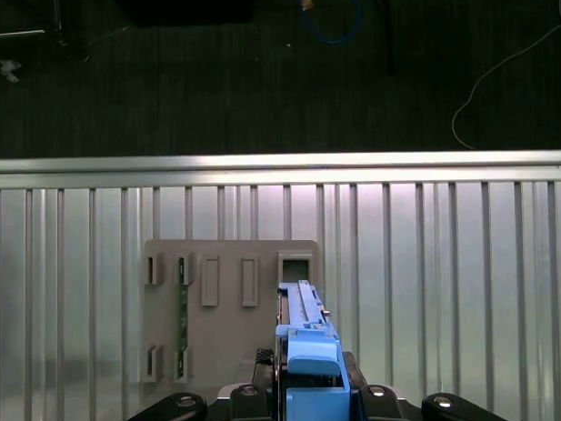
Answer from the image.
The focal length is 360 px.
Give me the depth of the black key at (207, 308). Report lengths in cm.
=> I don't see the black key anywhere in the frame.
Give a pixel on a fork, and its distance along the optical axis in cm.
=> I don't see a fork.
Does the photo show a slotted stand?
=> yes
